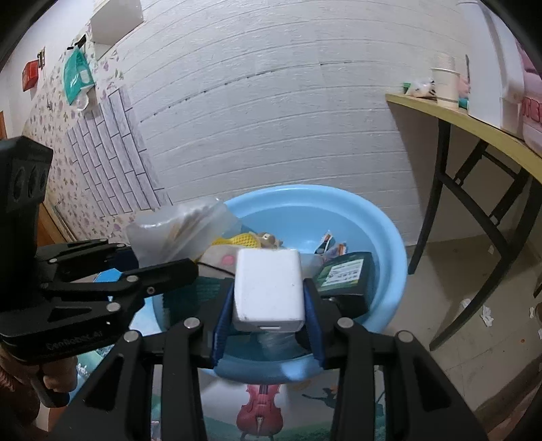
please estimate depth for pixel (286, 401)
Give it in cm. approximately 15 cm
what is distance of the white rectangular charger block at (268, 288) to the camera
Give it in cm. approximately 10 cm
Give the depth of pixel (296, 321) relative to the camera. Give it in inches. approximately 4 in
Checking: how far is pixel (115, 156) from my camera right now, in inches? approximately 28 in
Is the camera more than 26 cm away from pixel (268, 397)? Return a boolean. false
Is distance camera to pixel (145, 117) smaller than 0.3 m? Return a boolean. false
